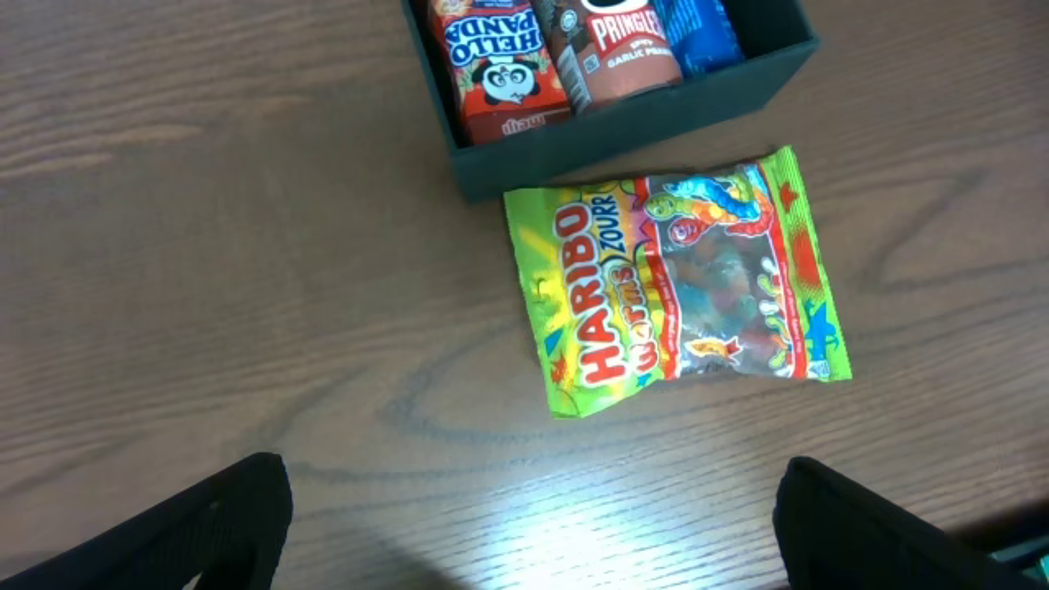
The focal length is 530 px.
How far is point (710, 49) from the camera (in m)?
0.306
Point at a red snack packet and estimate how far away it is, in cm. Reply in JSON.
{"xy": [512, 97], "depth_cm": 29.7}
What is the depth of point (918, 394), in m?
0.324
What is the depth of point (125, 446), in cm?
32.6
